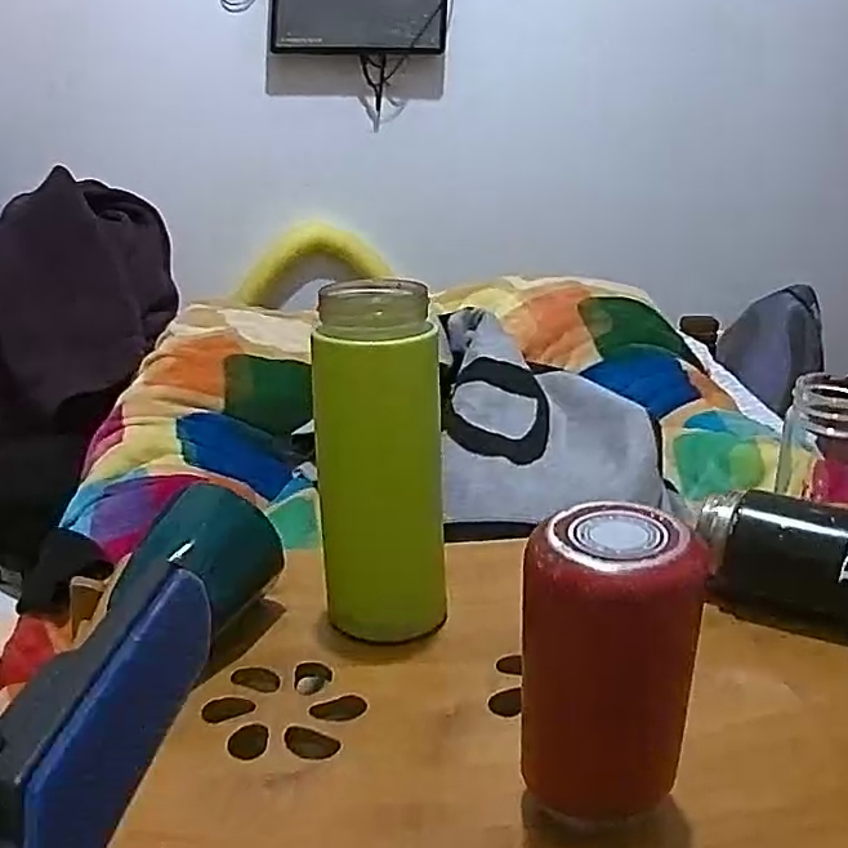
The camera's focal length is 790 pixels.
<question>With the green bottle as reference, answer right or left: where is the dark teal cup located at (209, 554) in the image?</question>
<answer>left</answer>
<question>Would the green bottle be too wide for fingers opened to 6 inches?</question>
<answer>No</answer>
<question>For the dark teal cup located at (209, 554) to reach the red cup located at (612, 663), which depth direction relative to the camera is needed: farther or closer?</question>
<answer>closer</answer>
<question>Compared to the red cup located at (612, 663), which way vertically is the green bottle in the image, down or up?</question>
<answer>up</answer>
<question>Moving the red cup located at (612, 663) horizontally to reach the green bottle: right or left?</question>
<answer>left</answer>
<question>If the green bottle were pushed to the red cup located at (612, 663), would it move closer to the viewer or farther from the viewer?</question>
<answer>closer</answer>
